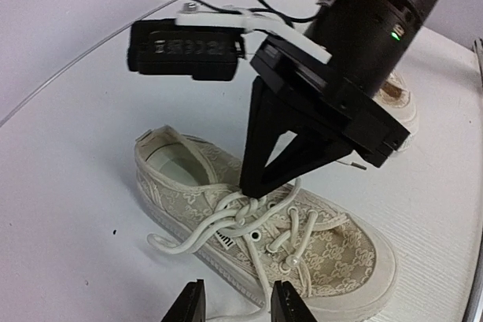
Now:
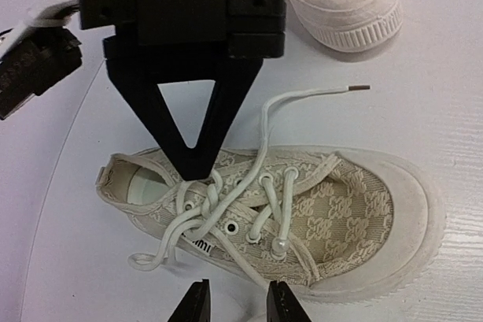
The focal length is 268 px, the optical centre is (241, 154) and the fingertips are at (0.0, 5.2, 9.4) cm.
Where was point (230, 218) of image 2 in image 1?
[258, 228]
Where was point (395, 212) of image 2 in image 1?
[375, 267]
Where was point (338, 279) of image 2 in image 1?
[324, 299]
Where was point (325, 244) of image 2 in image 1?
[313, 273]
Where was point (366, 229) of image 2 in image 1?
[351, 272]
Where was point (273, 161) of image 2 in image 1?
[302, 200]
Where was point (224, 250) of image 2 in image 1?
[243, 251]
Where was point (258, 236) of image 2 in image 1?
[276, 249]
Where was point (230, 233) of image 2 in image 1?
[253, 239]
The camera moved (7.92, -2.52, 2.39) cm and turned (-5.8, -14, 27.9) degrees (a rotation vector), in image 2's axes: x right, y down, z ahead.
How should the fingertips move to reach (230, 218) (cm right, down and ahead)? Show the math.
Match in image 1: (258, 228)
Lens distortion: small
With the camera's turn undone = (258, 228) rotated by (5.8, 14, -27.9) degrees = (351, 171)
Parallax in x = 351 - 230 = 121 px
Pixels from centre = 351 - 241 = 110 px
Depth = (focal length * move right - pixels from centre * move ahead) / parallax = (268 * 7.92 - 110 * 2.39) / 121 = (2122.56 - 262.9) / 121 = 1859.66 / 121 = 15.4 cm
Right of the camera = (x - centre x) * depth / focal length = (230 - 241) * 15.4 / 268 = -0.6 cm
Down from the camera = (y - centre y) * depth / focal length = (218 - 154) * 15.4 / 268 = 3.7 cm
From the fingertips = (right, down, depth) - fingertips = (-0.6, 3.7, 15.4) - (0.0, 5.2, 9.4) = (-0.6, -1.5, 6.0) cm
Between the fingers? no
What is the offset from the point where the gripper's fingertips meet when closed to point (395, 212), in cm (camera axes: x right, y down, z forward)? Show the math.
Match in image 1: (375, 267)
Lens distortion: too large to triangulate
Depth by eye ≈ 11.2 cm
Right of the camera ≈ 7.4 cm
Down from the camera ≈ 2.8 cm
From the fingertips = (right, down, depth) - fingertips = (7.4, 2.8, 11.2) - (0.0, 5.2, 9.4) = (7.4, -2.4, 1.8) cm
Between the fingers? no
